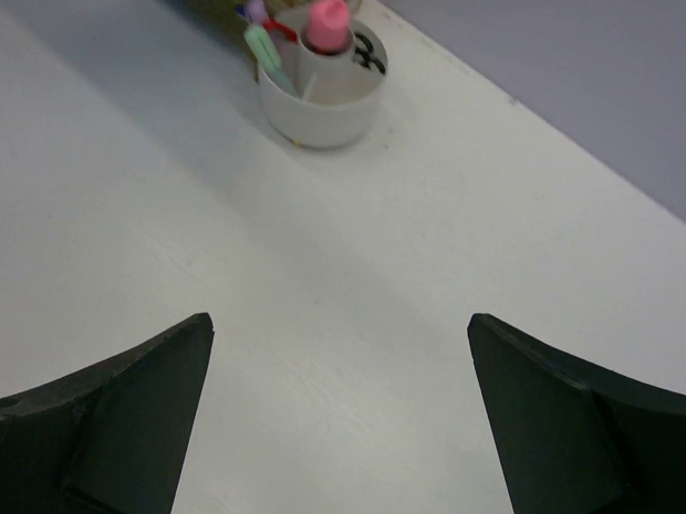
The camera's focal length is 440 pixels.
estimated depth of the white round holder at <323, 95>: 48.8cm.
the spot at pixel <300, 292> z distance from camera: 47.7cm.
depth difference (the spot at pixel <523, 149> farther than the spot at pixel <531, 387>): 49.7cm.
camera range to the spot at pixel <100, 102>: 52.8cm.
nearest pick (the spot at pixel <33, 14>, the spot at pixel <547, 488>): The spot at pixel <547, 488>.
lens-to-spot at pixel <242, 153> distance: 53.1cm.
